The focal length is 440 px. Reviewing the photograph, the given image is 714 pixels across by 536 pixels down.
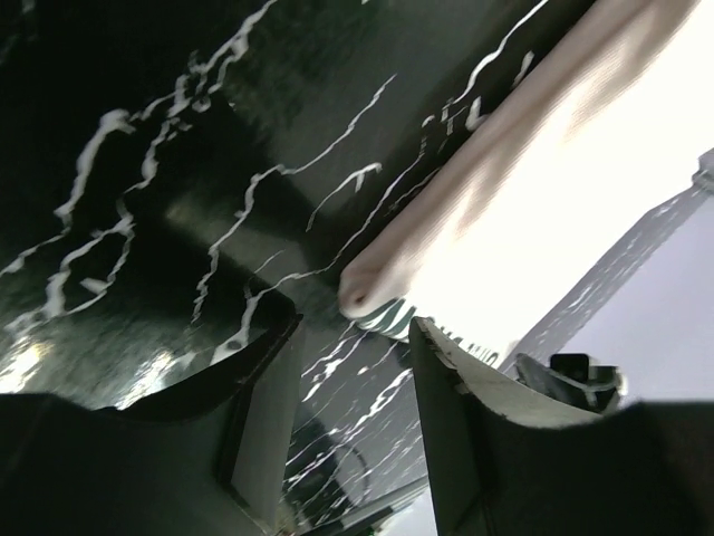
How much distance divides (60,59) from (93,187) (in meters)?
0.022

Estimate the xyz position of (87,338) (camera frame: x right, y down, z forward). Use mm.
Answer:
(-63, 15, 100)

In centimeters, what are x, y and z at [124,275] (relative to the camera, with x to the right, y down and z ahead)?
(-5.2, 0.1, 9.5)

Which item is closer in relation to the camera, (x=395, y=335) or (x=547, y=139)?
(x=547, y=139)

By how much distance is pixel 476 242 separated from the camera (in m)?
0.156

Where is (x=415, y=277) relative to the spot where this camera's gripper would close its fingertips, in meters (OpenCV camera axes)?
(0.022, -0.017, 0.005)

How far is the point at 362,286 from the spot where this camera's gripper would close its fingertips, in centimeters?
1.5

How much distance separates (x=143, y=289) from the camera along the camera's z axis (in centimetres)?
10.1

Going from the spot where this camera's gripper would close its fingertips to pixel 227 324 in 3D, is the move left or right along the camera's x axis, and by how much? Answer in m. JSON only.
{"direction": "left", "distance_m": 0.037}

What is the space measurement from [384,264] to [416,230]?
1.6 centimetres

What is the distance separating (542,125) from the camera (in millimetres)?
131

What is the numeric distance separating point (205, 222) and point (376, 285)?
6.6 cm

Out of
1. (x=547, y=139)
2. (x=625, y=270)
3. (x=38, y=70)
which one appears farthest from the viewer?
(x=625, y=270)

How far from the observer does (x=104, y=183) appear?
3.14 inches

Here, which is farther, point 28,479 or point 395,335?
point 395,335

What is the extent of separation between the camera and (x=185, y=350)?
124mm

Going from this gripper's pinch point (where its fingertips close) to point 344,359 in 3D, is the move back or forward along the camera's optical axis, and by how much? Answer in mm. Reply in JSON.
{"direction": "forward", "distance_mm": 49}

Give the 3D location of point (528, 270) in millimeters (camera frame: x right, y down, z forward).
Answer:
(85, -1, 218)

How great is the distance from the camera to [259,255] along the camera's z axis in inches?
4.66

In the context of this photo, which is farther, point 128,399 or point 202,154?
point 128,399

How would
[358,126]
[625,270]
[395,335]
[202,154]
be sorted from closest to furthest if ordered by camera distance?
[202,154] < [358,126] < [395,335] < [625,270]

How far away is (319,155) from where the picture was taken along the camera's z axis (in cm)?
10.9

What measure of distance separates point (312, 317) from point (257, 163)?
0.072m

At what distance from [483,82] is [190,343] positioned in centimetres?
11.7

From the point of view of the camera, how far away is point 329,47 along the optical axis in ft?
0.299

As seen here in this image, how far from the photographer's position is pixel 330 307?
16.1 cm

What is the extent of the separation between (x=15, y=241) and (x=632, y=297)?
33.85 inches
